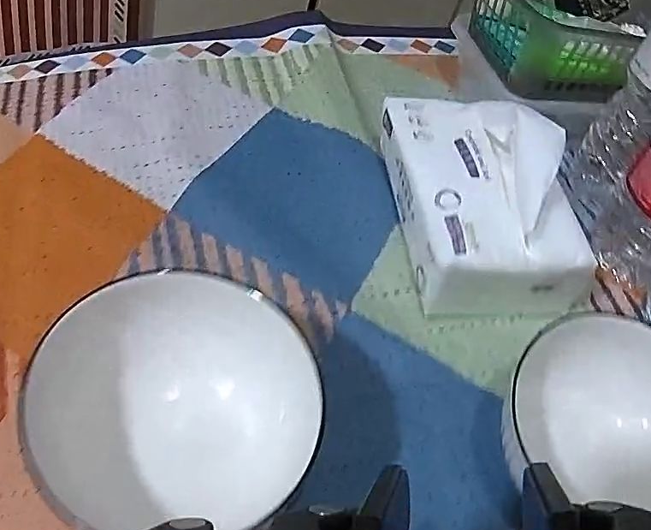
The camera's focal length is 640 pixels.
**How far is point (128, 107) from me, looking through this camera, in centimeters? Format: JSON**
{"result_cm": 42.0}

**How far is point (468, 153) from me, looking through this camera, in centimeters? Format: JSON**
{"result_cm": 34.8}

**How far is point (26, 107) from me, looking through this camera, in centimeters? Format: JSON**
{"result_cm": 40.8}

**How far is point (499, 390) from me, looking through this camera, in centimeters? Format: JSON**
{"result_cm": 31.9}

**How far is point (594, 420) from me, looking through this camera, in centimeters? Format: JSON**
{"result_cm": 29.1}

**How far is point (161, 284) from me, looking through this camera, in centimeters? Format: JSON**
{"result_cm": 26.4}

